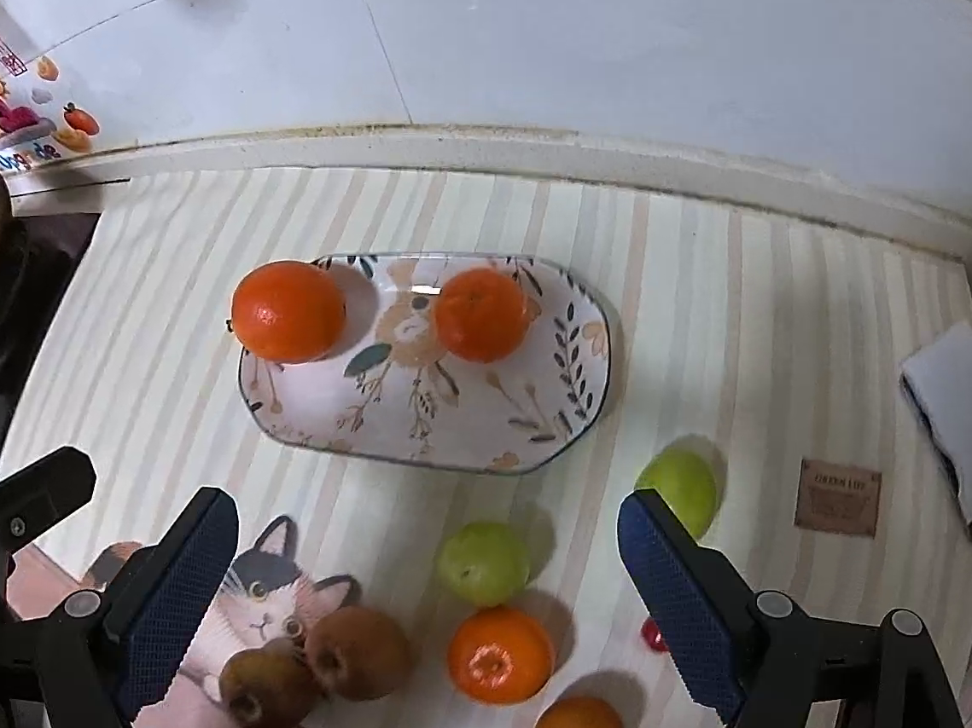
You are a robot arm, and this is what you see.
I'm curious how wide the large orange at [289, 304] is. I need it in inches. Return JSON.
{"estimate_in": 3.2}
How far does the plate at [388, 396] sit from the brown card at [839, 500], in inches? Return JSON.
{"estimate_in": 13.3}
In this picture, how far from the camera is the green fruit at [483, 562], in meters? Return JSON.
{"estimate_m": 0.271}
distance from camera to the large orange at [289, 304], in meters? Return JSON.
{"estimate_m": 0.354}
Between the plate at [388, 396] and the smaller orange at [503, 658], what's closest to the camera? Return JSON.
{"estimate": "smaller orange"}
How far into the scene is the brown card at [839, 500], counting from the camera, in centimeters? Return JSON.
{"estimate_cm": 27.0}
